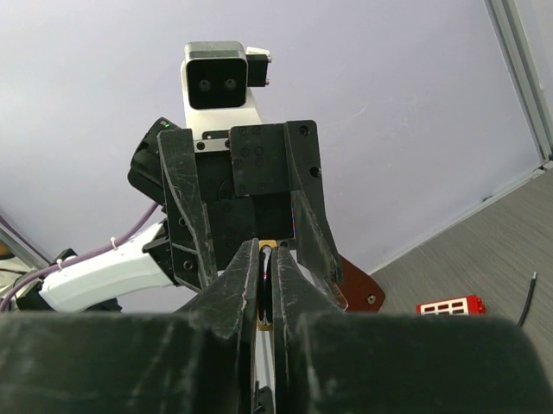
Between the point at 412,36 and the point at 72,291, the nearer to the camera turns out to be the point at 72,291.
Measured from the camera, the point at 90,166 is 73 cm away.
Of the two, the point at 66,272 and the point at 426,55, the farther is the point at 426,55.
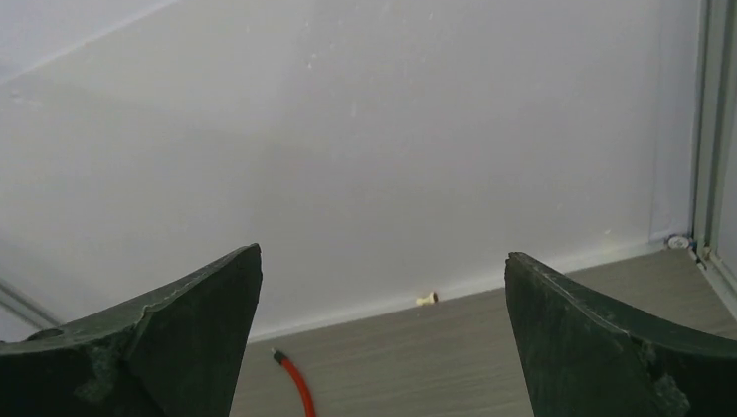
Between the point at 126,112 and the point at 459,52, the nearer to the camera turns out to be the point at 459,52.
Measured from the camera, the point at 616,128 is 57 cm away.
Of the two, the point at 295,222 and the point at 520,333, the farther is the point at 295,222.
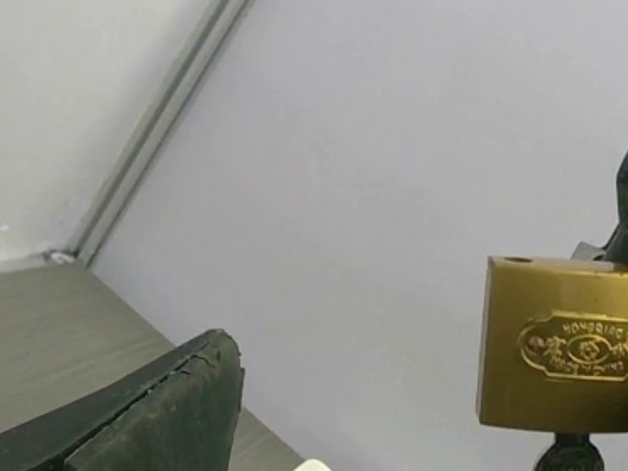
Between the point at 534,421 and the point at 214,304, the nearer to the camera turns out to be the point at 534,421.
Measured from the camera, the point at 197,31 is 91 cm away.
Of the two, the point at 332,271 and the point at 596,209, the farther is the point at 332,271.
